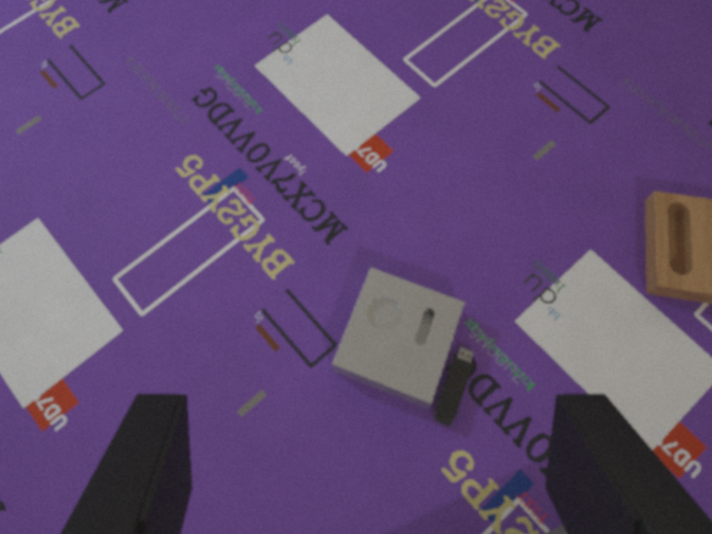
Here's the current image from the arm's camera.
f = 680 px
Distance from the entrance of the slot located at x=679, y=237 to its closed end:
11 millimeters
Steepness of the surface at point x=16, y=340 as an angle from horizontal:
0°
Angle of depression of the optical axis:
70°
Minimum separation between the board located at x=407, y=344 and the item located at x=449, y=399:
4 millimeters
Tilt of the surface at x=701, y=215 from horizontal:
0°
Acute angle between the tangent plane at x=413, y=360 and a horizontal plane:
0°
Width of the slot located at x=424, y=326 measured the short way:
6 millimeters
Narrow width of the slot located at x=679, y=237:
13 millimeters
